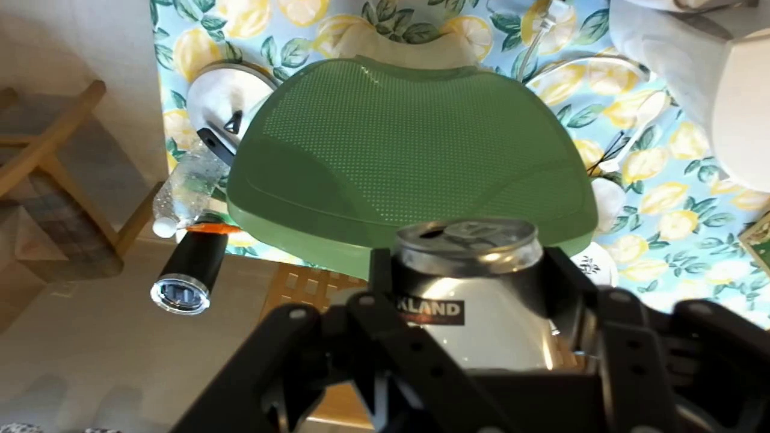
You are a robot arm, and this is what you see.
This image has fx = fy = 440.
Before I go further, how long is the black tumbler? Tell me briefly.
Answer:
Roughly 14.6 centimetres.
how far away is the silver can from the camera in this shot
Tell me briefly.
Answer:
Around 13.7 centimetres.
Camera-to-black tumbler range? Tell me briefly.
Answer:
73.2 centimetres.
